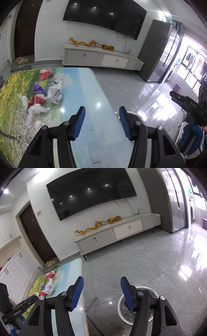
<question>what depth is the landscape-printed table at (90, 98) at
I need it in m.</question>
<answer>About 0.32m.</answer>
<question>Tell me: the red packet at (45, 74) or the point at (82, 44), which is nearer the camera?</question>
<answer>The red packet at (45, 74).</answer>
<question>Estimate the camera's range to the white TV cabinet at (101, 58). I need it in m.</question>
<answer>About 1.30m.</answer>
<question>Depth estimate for the purple wrapper at (38, 88), please. I need it in m.</question>
<answer>About 0.23m.</answer>
<question>Measure the straight-line distance from the purple wrapper at (38, 88) to the red-orange wrapper at (35, 100). I need it in m.</question>
<answer>About 0.06m.</answer>
<question>which is deeper the grey fridge at (159, 54) or the red-orange wrapper at (35, 100)</question>
<answer>The grey fridge.</answer>
